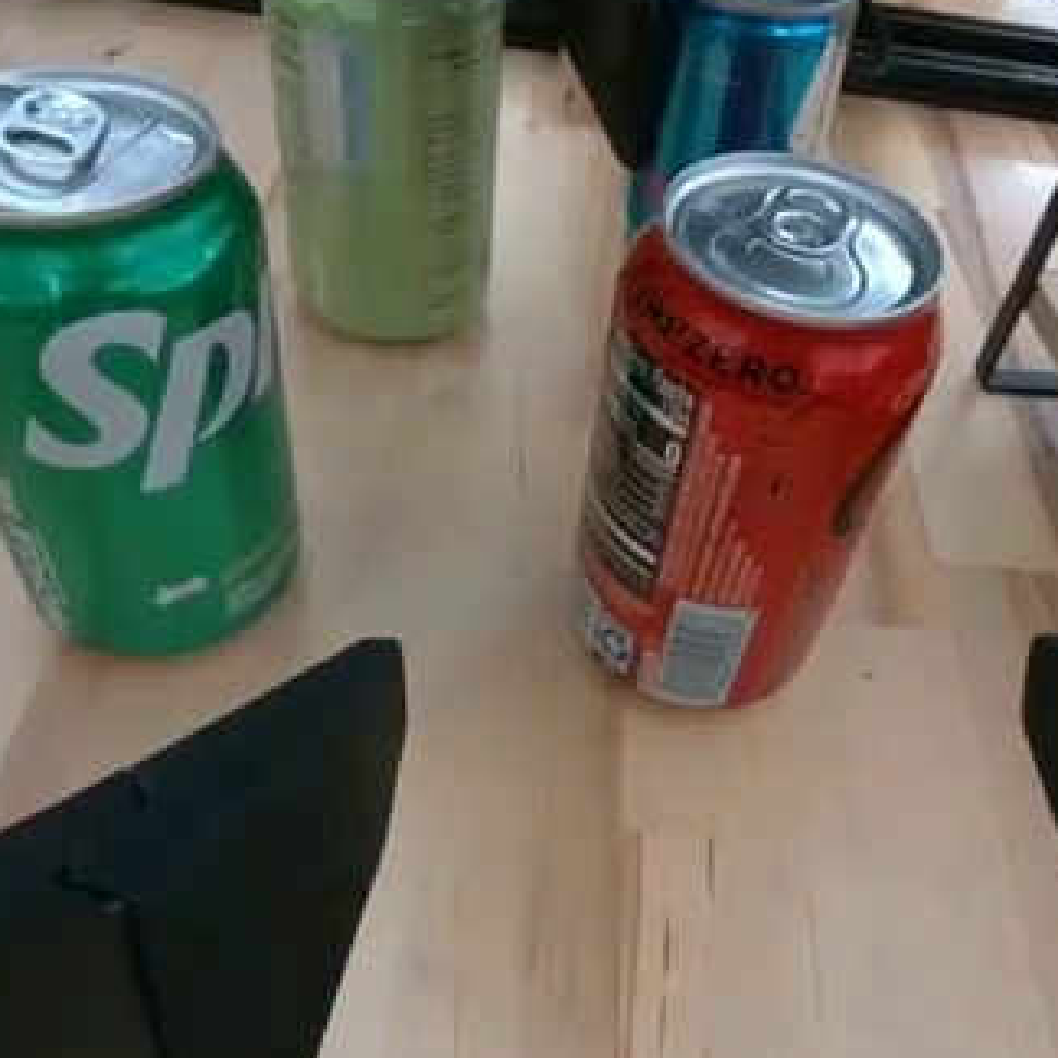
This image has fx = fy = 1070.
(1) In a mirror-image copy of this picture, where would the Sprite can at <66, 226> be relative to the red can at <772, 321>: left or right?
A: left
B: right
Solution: B
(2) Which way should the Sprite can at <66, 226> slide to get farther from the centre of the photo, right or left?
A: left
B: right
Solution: A
